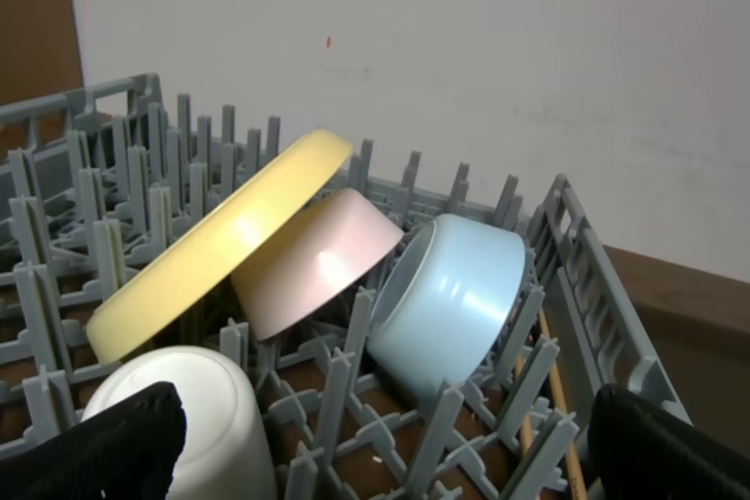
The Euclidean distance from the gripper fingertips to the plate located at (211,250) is 117 mm.
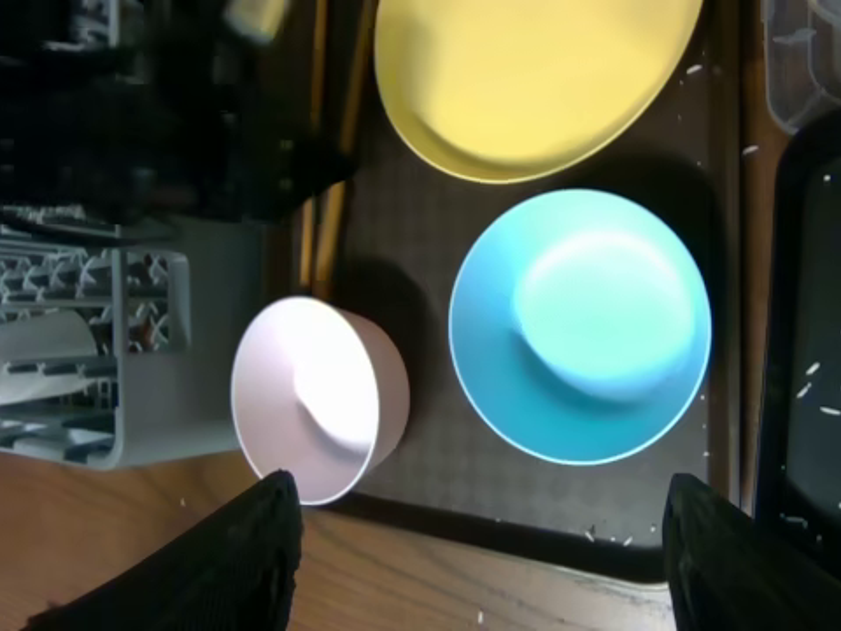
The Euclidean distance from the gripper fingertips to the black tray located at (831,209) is 223 mm.
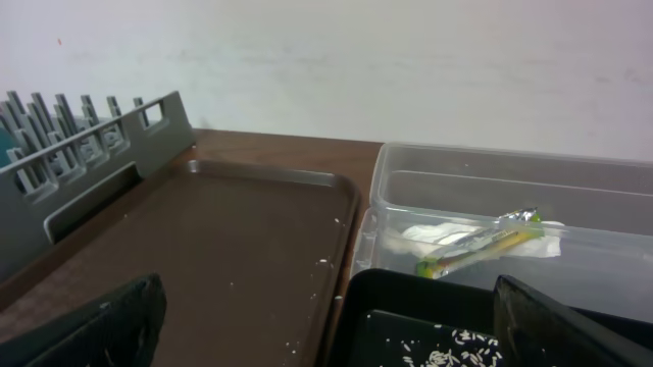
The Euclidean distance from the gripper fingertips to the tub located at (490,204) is 326 mm.
